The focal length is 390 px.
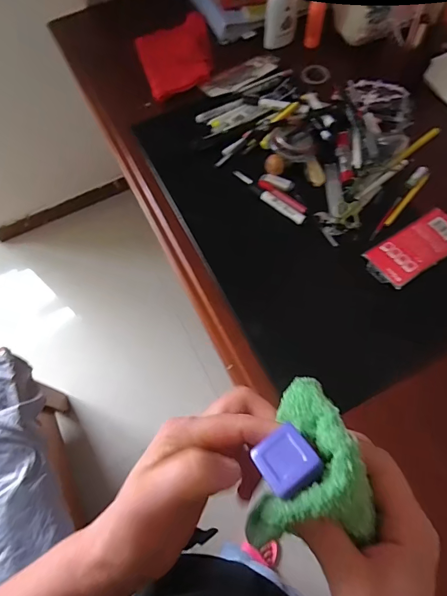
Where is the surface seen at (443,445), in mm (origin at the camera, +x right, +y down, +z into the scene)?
(309, 207, 548)

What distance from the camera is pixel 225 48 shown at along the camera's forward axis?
886 millimetres

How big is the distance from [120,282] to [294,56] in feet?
4.493

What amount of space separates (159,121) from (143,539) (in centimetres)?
74.9

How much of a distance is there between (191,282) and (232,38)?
2.002ft

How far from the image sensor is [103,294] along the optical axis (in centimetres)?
197.8

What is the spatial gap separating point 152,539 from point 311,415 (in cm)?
10.4

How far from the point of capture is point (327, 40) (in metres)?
0.857

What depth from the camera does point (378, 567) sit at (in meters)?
0.208

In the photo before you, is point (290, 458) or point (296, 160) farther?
point (296, 160)

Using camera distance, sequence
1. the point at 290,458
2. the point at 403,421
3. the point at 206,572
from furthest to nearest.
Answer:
the point at 403,421
the point at 206,572
the point at 290,458

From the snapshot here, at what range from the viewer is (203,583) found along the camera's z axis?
0.347 meters

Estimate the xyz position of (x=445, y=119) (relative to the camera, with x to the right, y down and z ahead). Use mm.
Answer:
(434, -349, 759)

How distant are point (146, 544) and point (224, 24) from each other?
3.285ft

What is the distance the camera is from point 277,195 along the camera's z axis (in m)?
0.692

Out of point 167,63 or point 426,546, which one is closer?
point 426,546

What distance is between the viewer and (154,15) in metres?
0.998

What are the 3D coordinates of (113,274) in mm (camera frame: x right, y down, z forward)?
(-553, -116, 1947)

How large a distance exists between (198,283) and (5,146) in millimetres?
1339

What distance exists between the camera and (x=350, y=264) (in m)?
0.650

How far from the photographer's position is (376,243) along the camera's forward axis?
650 millimetres

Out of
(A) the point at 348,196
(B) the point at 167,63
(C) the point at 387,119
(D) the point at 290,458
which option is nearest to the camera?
(D) the point at 290,458

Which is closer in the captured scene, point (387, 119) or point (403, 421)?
point (403, 421)
